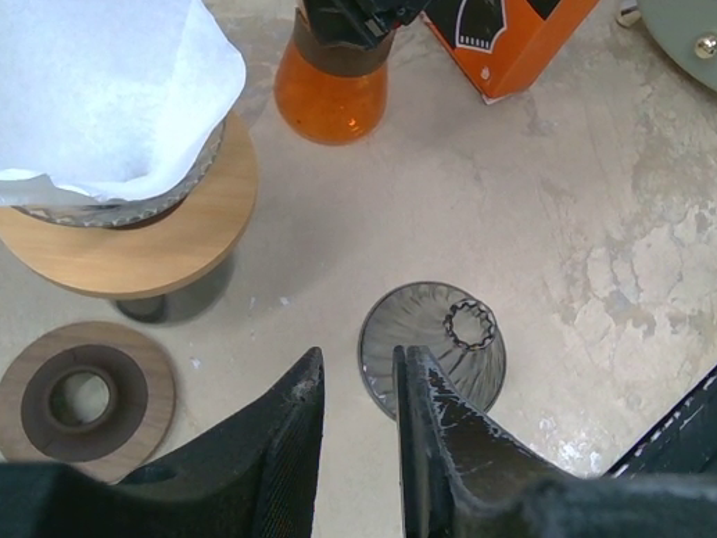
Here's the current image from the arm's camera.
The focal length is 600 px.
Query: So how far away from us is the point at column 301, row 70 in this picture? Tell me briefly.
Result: The point at column 301, row 70 sits 16.5in from the camera.
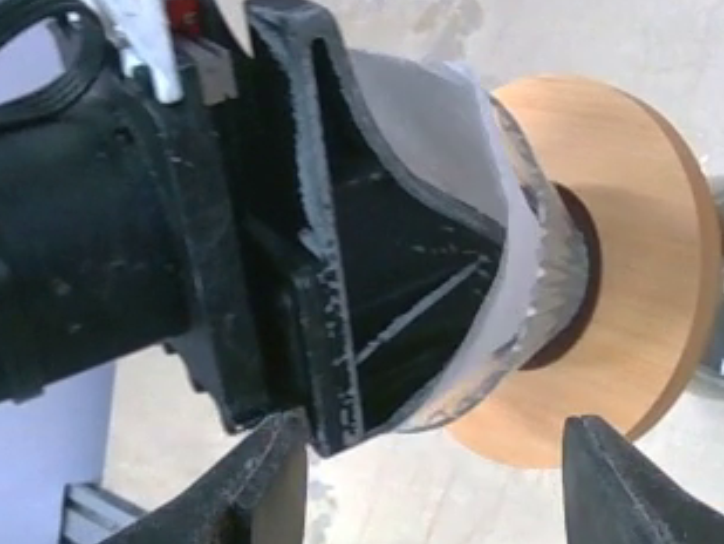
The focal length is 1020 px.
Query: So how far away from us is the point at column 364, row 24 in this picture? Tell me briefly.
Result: The point at column 364, row 24 sits 23.2in from the camera.
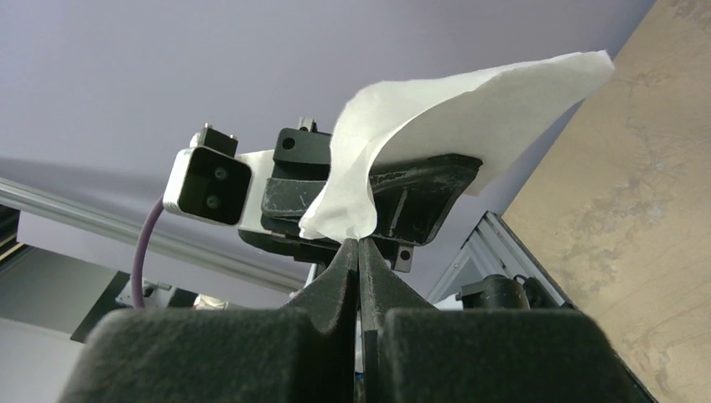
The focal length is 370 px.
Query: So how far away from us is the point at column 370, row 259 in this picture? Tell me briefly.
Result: The point at column 370, row 259 sits 4.5in from the camera.
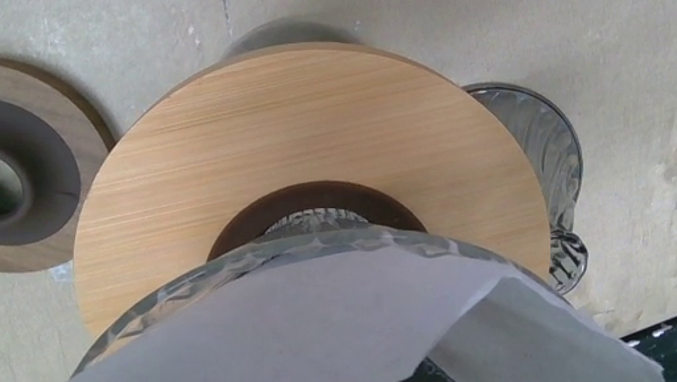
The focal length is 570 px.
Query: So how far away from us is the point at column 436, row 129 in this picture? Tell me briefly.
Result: The point at column 436, row 129 sits 5.1in from the camera.
